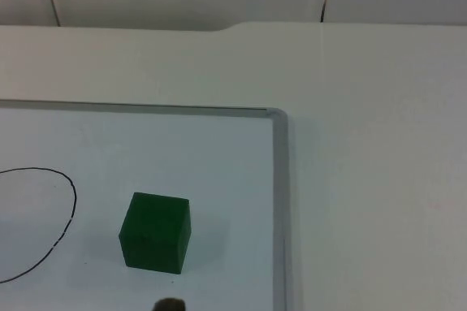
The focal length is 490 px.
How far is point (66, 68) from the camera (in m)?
0.652
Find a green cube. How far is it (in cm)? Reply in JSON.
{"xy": [156, 232], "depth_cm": 39.8}
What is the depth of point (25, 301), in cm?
41.8
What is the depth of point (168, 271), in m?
0.429
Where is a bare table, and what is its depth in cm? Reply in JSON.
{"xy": [378, 194], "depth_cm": 48.8}
